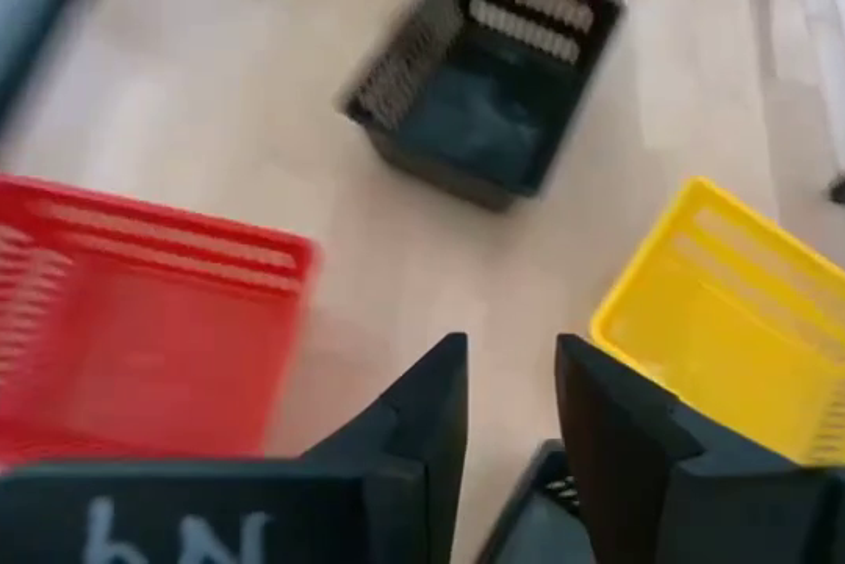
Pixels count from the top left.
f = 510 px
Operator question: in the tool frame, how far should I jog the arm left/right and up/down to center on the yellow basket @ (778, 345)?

Right: 17.6 cm and down: 8.4 cm.

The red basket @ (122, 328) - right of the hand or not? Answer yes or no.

No.

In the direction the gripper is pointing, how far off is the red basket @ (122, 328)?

Roughly 13.4 cm.

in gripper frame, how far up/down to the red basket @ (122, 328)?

Down: 5.5 cm.

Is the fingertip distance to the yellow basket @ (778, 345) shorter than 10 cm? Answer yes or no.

No.

